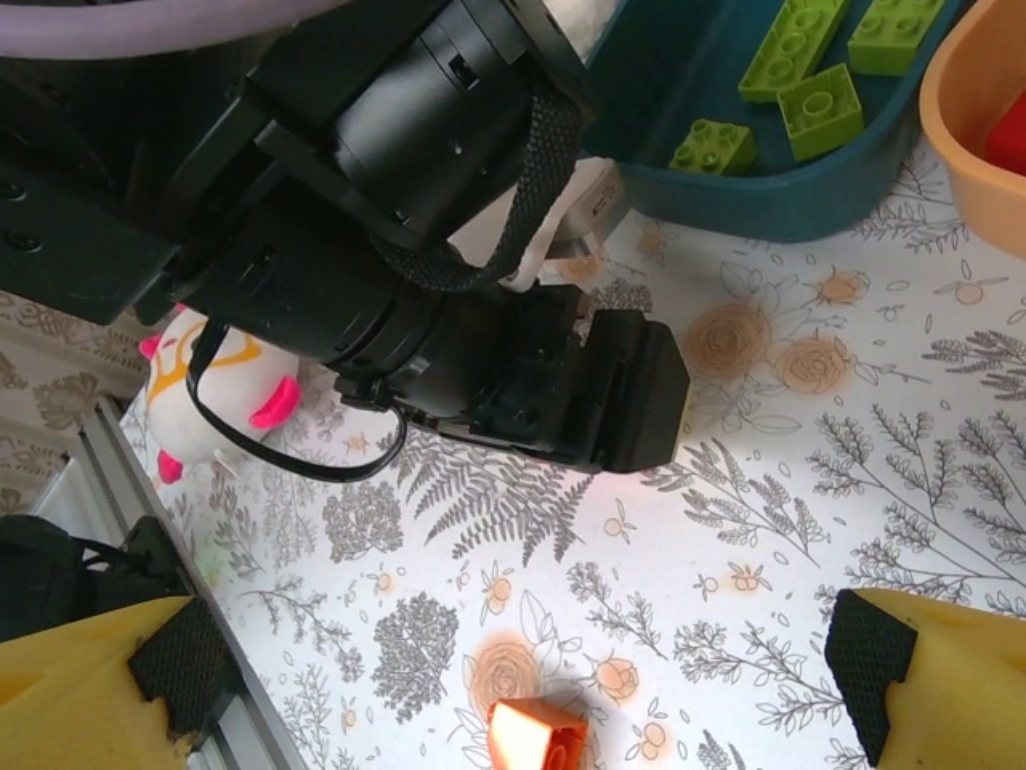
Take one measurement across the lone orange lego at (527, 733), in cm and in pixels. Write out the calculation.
Physical span ≈ 4.3 cm
Opposite edges: (488, 733), (587, 733)
Apparent span = 587 − 488 = 99 px
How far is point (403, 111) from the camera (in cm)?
13.5
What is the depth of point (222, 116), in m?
0.13
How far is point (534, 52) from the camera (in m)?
0.13
